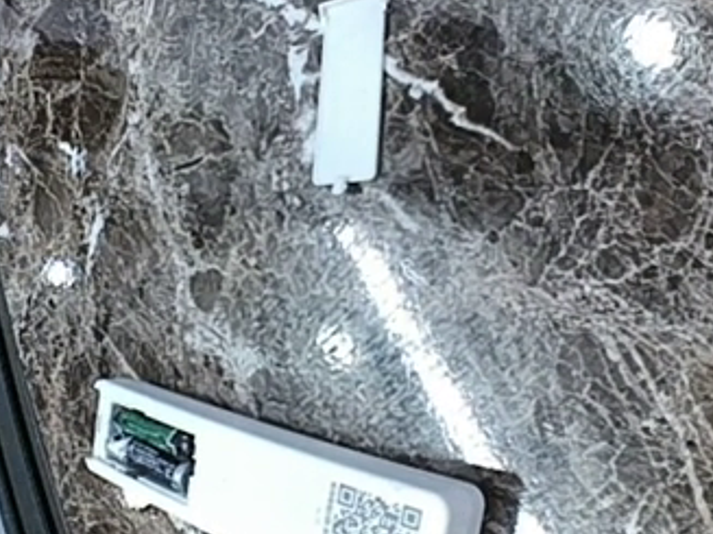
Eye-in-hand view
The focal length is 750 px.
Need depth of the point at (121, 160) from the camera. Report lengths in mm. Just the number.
300
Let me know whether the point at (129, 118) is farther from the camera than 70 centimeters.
No
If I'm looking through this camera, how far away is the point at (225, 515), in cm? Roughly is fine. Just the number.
21
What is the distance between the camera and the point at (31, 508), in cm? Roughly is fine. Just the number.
32
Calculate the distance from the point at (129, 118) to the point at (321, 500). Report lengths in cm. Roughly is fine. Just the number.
19
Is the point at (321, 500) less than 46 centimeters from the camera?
Yes
